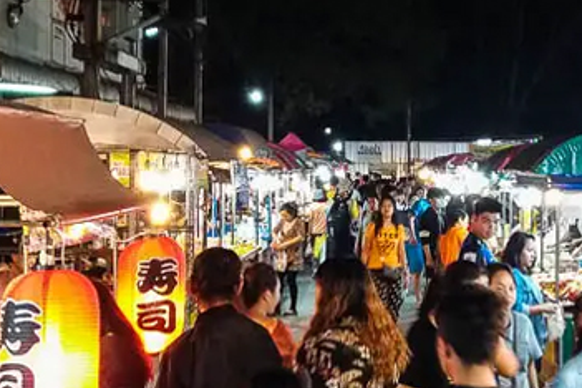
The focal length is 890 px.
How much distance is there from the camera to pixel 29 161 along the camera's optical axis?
483 centimetres

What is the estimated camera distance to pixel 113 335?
5411 mm

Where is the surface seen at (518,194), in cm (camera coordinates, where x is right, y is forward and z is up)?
(430, 1704, 0)

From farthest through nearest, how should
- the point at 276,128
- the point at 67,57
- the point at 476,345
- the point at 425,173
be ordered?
the point at 276,128
the point at 425,173
the point at 67,57
the point at 476,345

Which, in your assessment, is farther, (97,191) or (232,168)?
(232,168)

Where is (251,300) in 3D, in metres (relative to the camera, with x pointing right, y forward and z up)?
(-0.28, 6.28, -0.75)

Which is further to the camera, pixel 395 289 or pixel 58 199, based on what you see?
pixel 395 289

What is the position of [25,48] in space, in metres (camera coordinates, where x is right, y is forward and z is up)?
(-5.65, 18.52, 3.08)

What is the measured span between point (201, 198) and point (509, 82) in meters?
38.4

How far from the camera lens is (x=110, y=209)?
5.36m

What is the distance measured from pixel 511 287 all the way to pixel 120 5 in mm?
19743

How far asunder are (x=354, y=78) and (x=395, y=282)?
26.0m

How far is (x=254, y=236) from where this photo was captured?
18.6 meters

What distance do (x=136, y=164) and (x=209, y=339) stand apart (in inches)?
276

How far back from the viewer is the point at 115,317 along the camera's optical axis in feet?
18.0

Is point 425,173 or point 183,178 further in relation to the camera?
point 425,173

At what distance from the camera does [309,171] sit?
27.0 metres

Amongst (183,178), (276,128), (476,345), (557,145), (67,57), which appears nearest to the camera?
(476,345)

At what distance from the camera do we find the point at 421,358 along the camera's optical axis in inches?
222

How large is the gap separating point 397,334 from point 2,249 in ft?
41.6

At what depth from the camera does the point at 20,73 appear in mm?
18194

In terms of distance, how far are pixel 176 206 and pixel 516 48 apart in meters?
37.5

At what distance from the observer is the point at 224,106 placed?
38.1 meters
